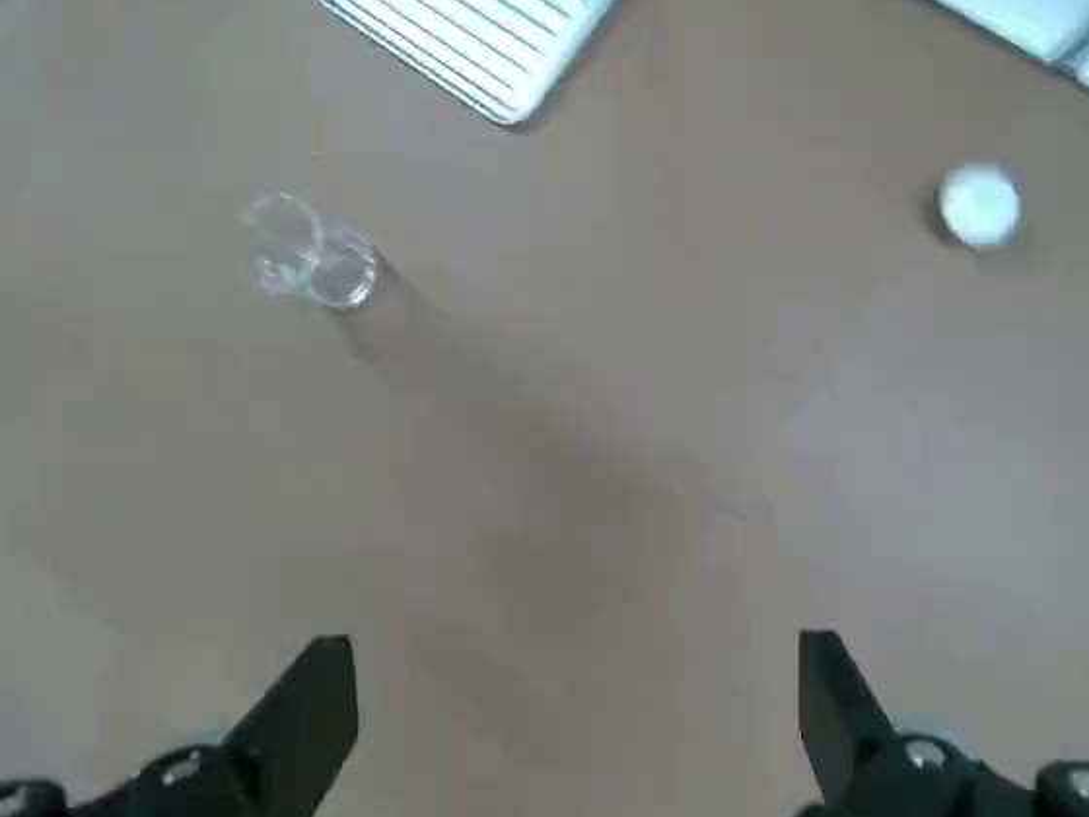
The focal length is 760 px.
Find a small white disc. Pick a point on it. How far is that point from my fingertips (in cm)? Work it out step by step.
Where the fingertips would meet: pixel (583, 636), depth: about 15.6 cm
Small white disc: pixel (979, 195), depth: about 54.3 cm
Ahead = object depth - fingertip depth = 54.3 - 15.6 = 38.7 cm
Right of the fingertips: about 26.5 cm
Down from the fingertips: about -18.3 cm
Straight-line distance = sqrt(ahead^2 + right^2 + down^2) = sqrt(38.7^2 + 26.5^2 + (-18.3)^2) = 50.3 cm
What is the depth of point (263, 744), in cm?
10.7
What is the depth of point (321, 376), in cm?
67.0
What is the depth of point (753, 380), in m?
0.60
